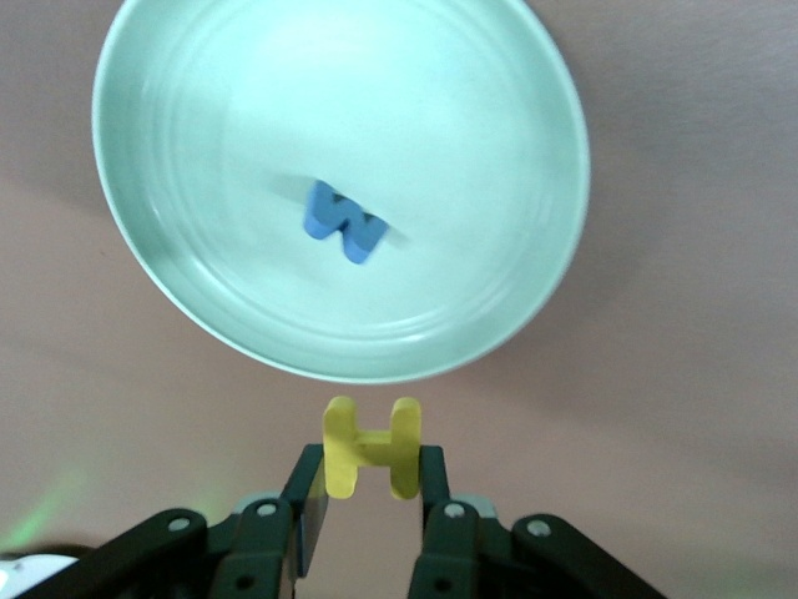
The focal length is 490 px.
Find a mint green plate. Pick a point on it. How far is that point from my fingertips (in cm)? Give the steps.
Where the fingertips would meet: at (372, 487), depth ≈ 16.4 cm
Mint green plate: at (433, 109), depth ≈ 19.7 cm
Forward = object depth - fingertip depth = 19.7 - 16.4 = 3.3 cm
Right of the fingertips ≈ 2.3 cm
Down from the fingertips ≈ -14.2 cm
Straight-line distance = sqrt(forward^2 + right^2 + down^2) = sqrt(3.3^2 + 2.3^2 + (-14.2)^2) = 14.8 cm
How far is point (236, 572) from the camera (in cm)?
8.8
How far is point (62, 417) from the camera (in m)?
0.345
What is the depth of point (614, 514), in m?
0.362
